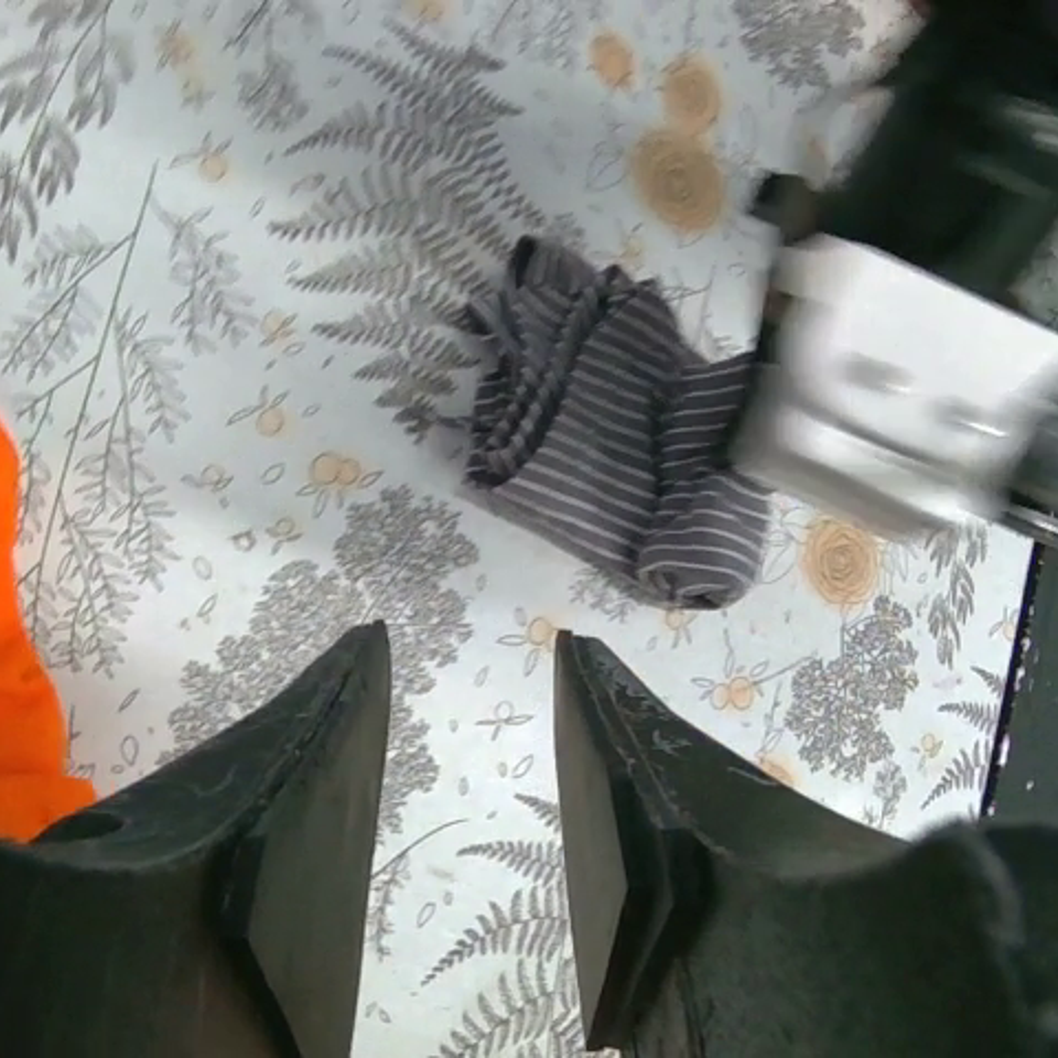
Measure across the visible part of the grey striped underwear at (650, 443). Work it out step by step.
Physical size ≈ 11.9 cm
Edges: (486, 342), (768, 515)
Size in pixels = sqrt((768 - 486)^2 + (515 - 342)^2) = 331 px
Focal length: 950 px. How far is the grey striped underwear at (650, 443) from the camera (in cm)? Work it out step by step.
Distance = focal length * physical size / size in pixels = 950 * 11.9 / 331 = 34.2 cm
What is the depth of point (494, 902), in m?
0.328
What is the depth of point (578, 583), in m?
0.354
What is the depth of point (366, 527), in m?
0.325
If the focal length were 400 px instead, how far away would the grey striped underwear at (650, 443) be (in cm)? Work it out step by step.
Distance = focal length * physical size / size in pixels = 400 * 11.9 / 331 = 14.4 cm
